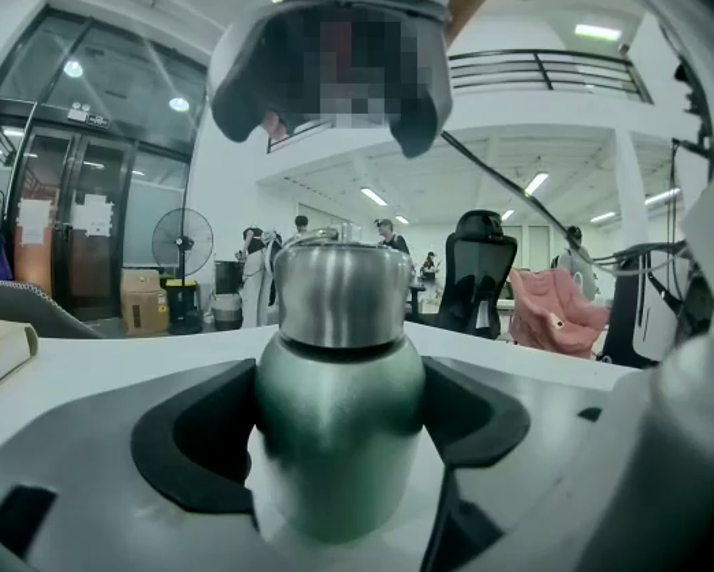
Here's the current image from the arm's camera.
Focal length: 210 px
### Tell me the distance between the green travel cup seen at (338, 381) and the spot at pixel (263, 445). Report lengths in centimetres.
6cm

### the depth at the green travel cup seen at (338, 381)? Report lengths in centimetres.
7cm

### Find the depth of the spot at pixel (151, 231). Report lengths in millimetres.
2026mm

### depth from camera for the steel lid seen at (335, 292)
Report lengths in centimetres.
7cm

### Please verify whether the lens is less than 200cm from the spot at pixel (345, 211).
Nope

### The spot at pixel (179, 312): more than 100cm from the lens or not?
Yep

